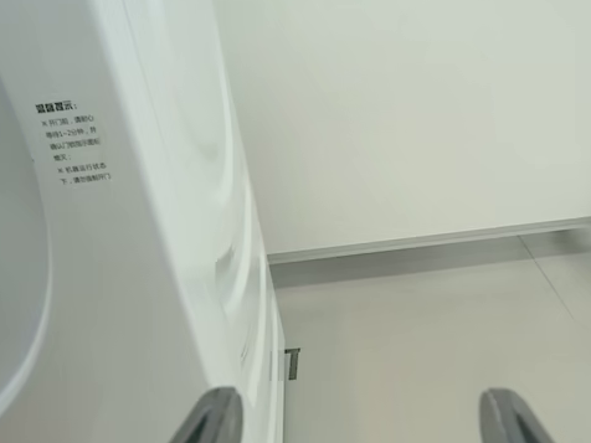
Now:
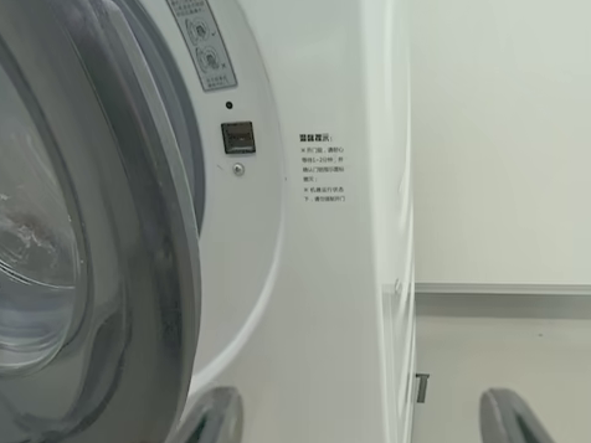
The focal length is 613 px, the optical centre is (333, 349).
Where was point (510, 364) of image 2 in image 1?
[384, 326]
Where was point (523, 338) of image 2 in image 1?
[392, 296]
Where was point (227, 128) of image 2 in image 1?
out of view
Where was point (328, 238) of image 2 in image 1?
[103, 225]
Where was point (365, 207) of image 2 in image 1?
[136, 183]
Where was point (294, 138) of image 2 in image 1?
[30, 110]
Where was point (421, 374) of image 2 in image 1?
[291, 349]
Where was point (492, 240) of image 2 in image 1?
[346, 199]
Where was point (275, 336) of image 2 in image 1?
[71, 345]
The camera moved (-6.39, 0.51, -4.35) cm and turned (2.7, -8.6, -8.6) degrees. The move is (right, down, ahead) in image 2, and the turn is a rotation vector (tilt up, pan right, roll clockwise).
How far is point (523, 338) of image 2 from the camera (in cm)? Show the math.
Match in image 1: (392, 296)
Lens distortion: small
With the camera's turn undone = (392, 296) rotated by (-2.7, 8.6, 8.6) degrees = (492, 341)
Parallax in x = 492 - 523 = -31 px
Pixels from centre = 492 - 333 = 159 px
Depth = (focal length * move right - pixels from centre * move ahead) / parallax = (613 * (-6.39) - 159 * (-4.35)) / (-31) = (-3917.07 - (-691.65)) / (-31) = -3225.42 / (-31) = 104.0 cm
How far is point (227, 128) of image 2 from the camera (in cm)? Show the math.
Match in image 1: out of view, so can't triangulate
Depth by eye ~ 40.0 cm
